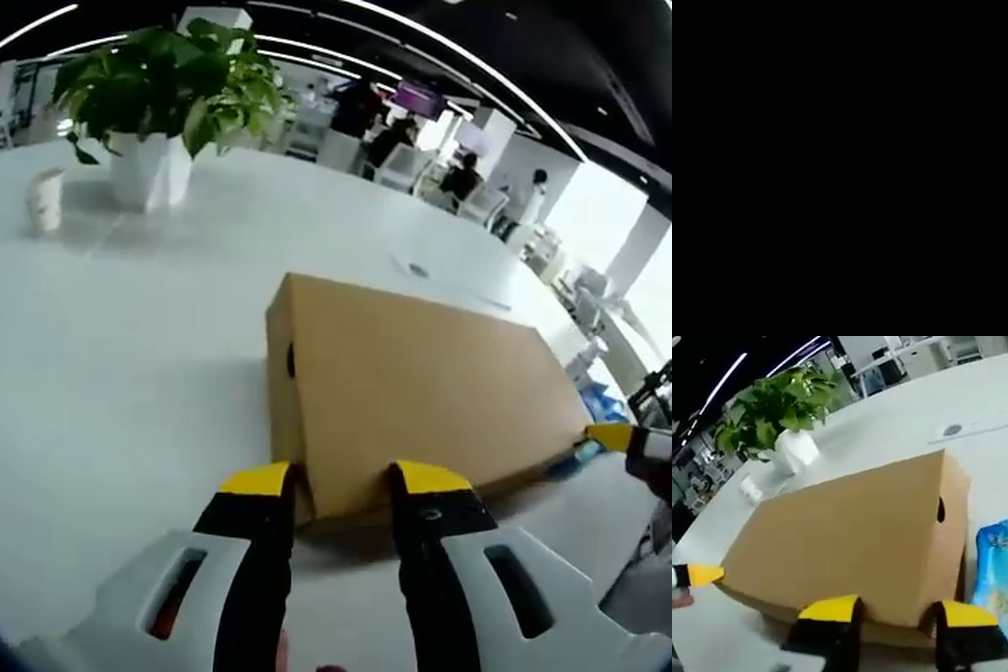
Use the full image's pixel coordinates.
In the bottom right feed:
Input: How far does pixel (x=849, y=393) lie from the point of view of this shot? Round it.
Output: 5.14 meters.
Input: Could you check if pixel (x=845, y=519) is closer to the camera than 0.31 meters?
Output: Yes.
